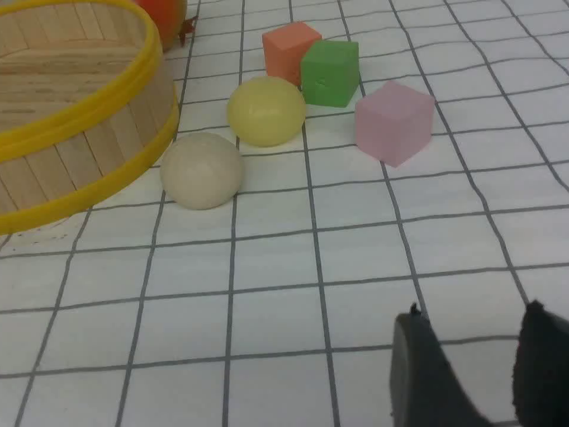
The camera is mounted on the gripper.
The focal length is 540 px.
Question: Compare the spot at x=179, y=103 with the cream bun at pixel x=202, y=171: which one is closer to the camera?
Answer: cream bun at pixel x=202, y=171

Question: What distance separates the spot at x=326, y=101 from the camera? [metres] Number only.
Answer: 0.406

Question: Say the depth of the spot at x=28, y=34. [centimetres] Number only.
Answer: 45.7

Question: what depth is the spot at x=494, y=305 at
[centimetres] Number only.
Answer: 26.4

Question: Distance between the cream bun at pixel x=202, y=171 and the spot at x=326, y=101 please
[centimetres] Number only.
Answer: 13.0

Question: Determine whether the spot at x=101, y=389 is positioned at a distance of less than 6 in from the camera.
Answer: No.

